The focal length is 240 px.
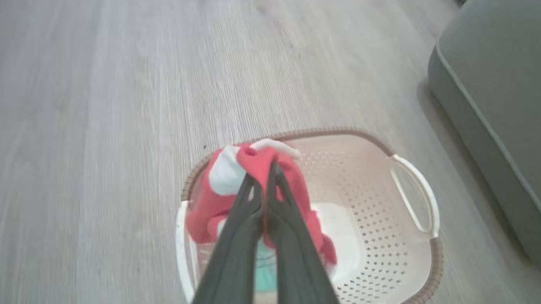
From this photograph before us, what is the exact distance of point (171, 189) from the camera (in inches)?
16.99

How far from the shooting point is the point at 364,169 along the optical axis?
15.03 inches

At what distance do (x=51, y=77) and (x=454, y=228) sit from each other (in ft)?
2.949

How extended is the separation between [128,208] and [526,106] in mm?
692

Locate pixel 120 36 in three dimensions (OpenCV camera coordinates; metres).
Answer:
(-0.368, -0.283, 0.559)

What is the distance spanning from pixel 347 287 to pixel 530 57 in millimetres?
472

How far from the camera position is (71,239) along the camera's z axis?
37.9 centimetres

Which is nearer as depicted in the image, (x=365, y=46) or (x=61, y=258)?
(x=61, y=258)

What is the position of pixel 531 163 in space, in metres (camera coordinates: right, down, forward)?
(0.441, 0.021, 0.377)

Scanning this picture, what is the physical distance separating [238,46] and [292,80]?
169 mm

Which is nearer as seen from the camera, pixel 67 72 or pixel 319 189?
pixel 319 189

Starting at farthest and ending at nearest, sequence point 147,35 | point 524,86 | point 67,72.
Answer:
point 147,35
point 67,72
point 524,86

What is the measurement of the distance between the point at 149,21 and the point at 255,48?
28.2cm

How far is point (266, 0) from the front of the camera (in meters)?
0.692

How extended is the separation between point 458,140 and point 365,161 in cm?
36.2

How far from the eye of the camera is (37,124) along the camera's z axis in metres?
0.445

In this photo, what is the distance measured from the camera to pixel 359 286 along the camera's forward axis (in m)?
0.358

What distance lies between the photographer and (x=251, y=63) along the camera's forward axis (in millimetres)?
578

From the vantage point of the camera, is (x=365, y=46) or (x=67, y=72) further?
(x=365, y=46)

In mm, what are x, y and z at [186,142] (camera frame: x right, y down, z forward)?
(-168, -20, 472)

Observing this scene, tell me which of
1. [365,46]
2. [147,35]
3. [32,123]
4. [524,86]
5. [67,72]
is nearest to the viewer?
[524,86]

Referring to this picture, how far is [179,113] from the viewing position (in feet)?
1.627

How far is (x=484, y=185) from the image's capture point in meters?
0.518
